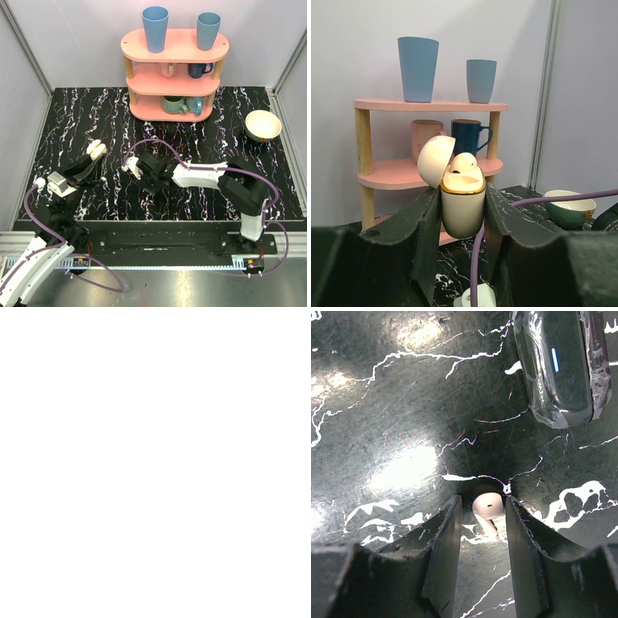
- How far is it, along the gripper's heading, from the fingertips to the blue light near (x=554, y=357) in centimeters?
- 2.6 centimeters along the approach axis.
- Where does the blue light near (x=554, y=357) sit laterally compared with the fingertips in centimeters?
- I'd say 3.2 centimeters right.
